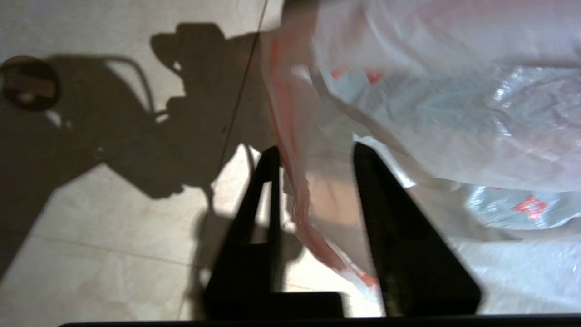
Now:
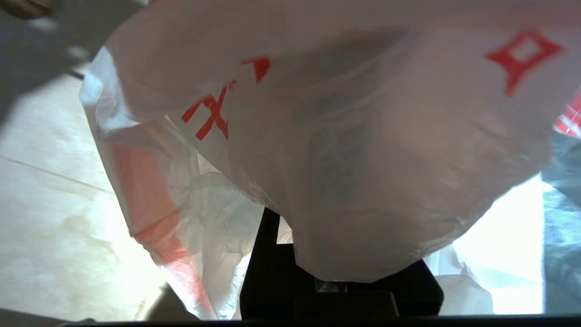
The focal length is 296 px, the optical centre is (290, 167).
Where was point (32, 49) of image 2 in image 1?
[43, 133]
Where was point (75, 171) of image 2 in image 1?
[86, 236]
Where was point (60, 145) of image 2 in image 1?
[71, 213]
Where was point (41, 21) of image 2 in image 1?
[49, 108]
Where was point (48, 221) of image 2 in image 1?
[66, 290]
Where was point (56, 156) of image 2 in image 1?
[68, 225]
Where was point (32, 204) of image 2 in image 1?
[50, 275]
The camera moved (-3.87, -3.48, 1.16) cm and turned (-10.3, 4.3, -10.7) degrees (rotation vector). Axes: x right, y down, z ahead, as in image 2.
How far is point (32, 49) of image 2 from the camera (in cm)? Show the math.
Match in image 1: (43, 133)
Lens distortion: small
With the camera's turn undone = (43, 133) rotated by (10.3, -4.3, 10.7) degrees = (5, 19)
Disparity in y = 19 - 49 = -30 px
Pixels from centre = 19 - 167 = -148 px
Depth = (focal length * move down - pixels from centre * move ahead) / disparity = (296 * (-3.48) - (-148) * 1.16) / (-30) = (-1030.08 - (-171.68)) / (-30) = -858.4 / (-30) = 28.6 cm
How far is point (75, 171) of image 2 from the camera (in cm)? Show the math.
Match in image 1: (86, 236)
Lens distortion: small
With the camera's turn undone = (86, 236) rotated by (10.3, -4.3, 10.7) degrees = (50, 142)
Disparity in y = 142 - 171 = -29 px
Pixels from centre = 142 - 167 = -25 px
Depth = (focal length * move down - pixels from centre * move ahead) / disparity = (296 * (-3.48) - (-25) * 1.16) / (-29) = (-1030.08 - (-29)) / (-29) = -1001.08 / (-29) = 34.5 cm
